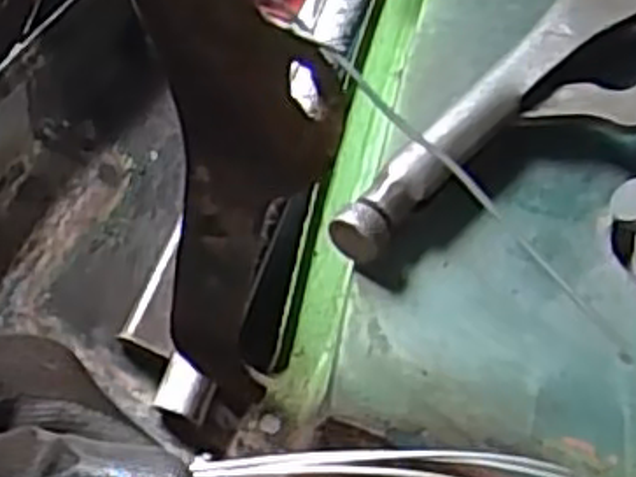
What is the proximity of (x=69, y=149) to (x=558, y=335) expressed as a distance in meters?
0.247

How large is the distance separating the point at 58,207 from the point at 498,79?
200mm

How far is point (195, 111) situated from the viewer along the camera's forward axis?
0.234m

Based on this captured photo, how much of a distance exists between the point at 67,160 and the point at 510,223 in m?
0.216

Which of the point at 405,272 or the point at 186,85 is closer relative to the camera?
the point at 186,85

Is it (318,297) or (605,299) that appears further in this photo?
(318,297)

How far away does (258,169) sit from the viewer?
0.242 meters

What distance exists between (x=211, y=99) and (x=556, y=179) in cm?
14.4

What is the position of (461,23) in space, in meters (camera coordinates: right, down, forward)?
(0.052, -0.078, 0.372)

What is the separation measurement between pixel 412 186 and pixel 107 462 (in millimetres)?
123

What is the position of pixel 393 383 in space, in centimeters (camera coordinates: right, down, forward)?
(2.1, 4.0, 28.5)

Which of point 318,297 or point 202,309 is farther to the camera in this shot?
point 318,297

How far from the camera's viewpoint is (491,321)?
29.6 cm

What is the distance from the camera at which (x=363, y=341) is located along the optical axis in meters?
0.293

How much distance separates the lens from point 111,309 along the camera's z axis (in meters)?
0.419

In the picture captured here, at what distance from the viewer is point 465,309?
29.9 centimetres

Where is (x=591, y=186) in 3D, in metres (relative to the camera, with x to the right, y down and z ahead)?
(0.087, -0.017, 0.333)

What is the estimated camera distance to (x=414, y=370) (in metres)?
0.287

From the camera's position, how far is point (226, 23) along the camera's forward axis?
8.59 inches

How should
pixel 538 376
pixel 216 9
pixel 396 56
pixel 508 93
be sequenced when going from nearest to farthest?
pixel 216 9, pixel 538 376, pixel 508 93, pixel 396 56

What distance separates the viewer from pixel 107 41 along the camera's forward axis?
0.460 metres

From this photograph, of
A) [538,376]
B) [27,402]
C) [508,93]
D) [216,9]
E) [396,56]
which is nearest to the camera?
[216,9]

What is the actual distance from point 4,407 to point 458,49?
20.5cm
